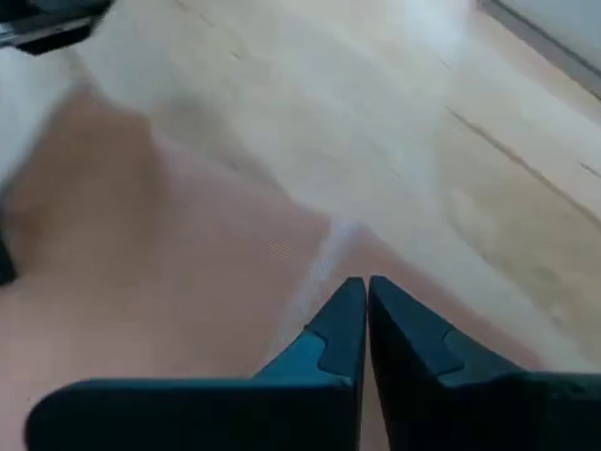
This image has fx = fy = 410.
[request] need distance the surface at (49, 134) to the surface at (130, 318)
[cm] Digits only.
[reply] 12.7
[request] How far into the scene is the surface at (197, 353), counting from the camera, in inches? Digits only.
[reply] 6.3
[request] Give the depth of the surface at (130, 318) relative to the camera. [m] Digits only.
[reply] 0.172
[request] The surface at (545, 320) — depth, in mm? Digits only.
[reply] 143
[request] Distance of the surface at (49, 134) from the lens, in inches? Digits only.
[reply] 9.1
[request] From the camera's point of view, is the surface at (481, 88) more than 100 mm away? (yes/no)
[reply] yes
